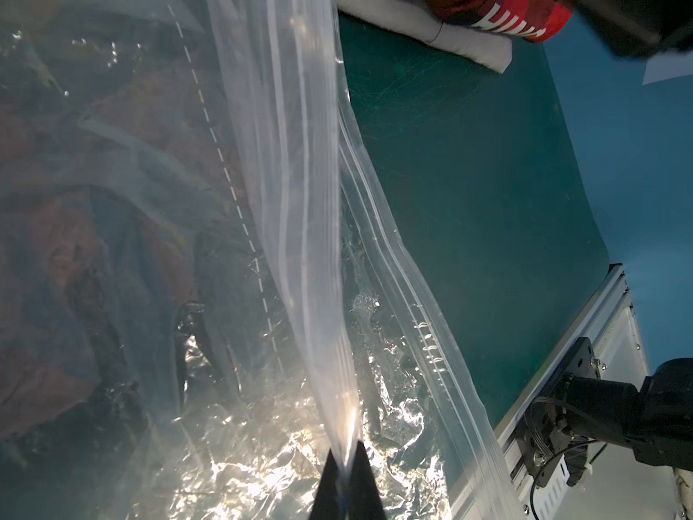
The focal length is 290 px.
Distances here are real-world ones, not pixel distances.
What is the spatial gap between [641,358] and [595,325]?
18.9cm

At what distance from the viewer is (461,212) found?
0.29 m

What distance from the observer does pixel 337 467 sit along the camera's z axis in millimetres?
77

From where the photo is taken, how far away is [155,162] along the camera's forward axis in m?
0.15

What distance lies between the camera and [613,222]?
1.505 ft

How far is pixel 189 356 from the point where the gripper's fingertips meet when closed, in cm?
10.3

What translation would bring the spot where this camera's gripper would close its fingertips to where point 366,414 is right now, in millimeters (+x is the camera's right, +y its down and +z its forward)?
(14, 52, 114)

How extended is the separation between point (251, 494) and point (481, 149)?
34.6 cm

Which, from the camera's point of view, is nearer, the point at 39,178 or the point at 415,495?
the point at 39,178

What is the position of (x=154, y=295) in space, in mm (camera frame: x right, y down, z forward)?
(-97, 17, 147)

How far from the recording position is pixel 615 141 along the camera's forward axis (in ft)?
1.38

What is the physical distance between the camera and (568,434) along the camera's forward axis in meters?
0.32

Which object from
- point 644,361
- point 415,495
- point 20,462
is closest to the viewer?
point 20,462

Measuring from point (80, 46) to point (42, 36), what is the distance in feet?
0.04

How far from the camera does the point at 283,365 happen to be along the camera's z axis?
0.587ft

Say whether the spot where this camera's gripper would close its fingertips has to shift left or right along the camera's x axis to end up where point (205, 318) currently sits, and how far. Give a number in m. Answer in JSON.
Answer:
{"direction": "left", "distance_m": 0.077}

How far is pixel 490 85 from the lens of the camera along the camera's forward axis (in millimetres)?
338

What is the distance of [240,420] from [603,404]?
37.0 cm

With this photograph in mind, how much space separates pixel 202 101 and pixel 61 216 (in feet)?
0.28

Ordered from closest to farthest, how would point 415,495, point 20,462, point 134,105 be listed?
point 20,462 → point 134,105 → point 415,495

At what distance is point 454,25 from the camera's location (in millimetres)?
275

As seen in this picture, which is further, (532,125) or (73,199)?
(532,125)

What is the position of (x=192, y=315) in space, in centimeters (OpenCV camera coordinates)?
(-8.2, 2.8, 15.5)

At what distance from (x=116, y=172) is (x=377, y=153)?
0.559 feet

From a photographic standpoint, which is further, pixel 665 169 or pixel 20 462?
pixel 665 169

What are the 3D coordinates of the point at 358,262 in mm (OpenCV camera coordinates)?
(9, 3, 218)

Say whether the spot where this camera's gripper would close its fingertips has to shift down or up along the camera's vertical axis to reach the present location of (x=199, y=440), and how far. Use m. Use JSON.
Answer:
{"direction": "down", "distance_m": 0.036}
